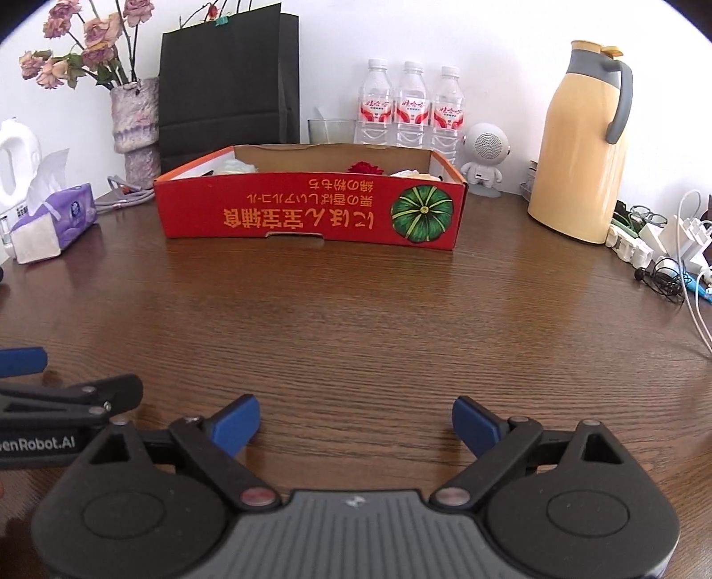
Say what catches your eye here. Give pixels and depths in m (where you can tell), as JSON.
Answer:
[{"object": "red flower", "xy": [365, 168]}, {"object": "small white speaker", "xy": [485, 153], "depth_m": 0.485}, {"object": "black paper bag", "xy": [227, 84], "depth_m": 0.414}, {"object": "yellow thermos jug", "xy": [583, 165], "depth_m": 0.339}]

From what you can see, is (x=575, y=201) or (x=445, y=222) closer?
(x=445, y=222)

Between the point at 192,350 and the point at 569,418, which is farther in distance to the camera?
the point at 192,350

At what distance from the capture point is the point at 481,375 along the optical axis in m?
0.188

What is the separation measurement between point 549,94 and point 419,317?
0.582m

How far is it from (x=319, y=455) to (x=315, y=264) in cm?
17.9

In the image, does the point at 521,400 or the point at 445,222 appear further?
the point at 445,222

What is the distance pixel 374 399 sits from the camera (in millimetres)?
172

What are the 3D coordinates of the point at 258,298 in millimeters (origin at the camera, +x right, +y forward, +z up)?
(-74, 240, 17)

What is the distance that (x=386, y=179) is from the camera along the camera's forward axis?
0.902 ft

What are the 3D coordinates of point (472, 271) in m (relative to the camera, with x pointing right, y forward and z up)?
(0.105, 0.289, 0.045)

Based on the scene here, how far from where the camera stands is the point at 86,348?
0.603ft

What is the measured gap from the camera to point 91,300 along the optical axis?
0.231 m

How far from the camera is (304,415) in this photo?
0.161 m

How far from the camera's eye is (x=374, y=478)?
13.5 cm

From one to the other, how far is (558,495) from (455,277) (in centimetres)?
24.5

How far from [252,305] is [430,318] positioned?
0.129m

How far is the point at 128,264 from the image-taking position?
0.935 ft
